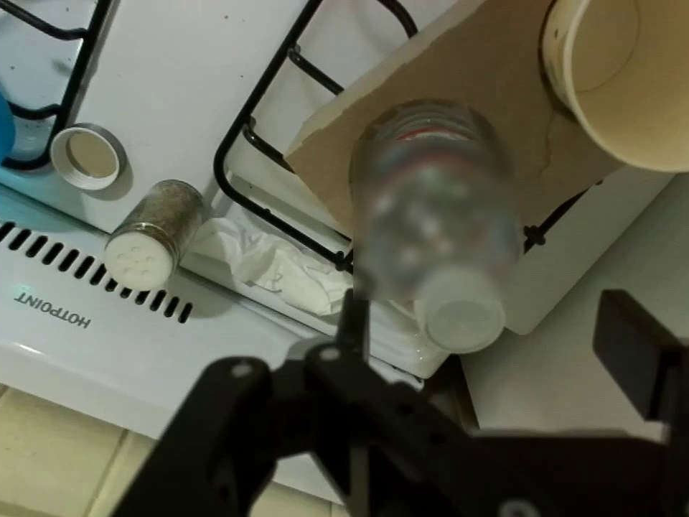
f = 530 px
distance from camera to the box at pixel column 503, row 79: 0.243 m.
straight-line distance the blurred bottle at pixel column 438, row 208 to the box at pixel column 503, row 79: 0.098 m.
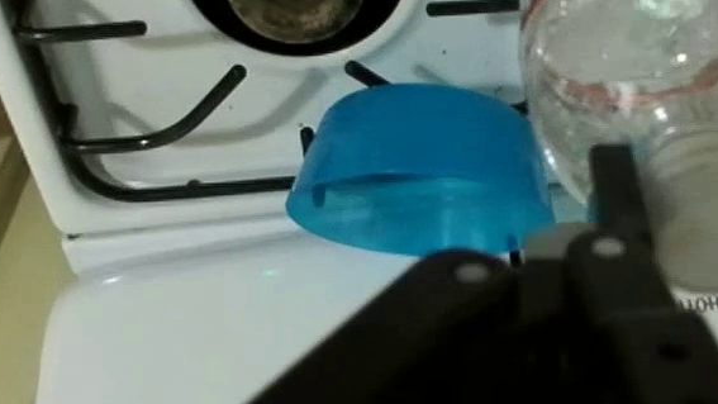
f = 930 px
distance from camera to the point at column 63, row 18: 0.436 m.
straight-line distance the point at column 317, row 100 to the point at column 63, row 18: 0.117 m.
